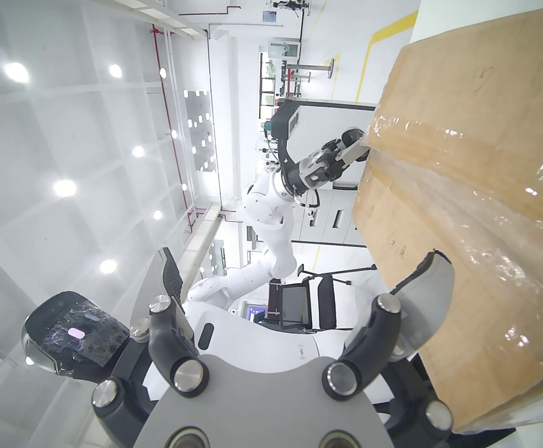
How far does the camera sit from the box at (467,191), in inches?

5.4 inches

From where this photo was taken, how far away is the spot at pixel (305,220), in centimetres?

106.3 centimetres

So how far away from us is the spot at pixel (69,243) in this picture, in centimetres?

293.7 centimetres

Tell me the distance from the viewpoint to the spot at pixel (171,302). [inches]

3.4 inches

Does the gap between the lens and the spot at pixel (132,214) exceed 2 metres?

yep

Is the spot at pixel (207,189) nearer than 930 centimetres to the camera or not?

yep

